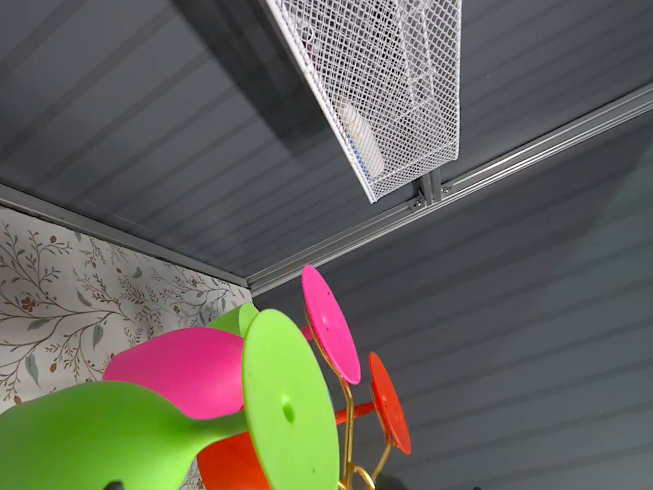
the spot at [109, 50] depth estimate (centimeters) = 34.5
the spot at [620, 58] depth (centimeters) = 72.0
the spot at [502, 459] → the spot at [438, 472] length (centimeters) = 11.4
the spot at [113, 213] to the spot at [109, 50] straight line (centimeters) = 26.4
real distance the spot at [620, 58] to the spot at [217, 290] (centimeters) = 74.6
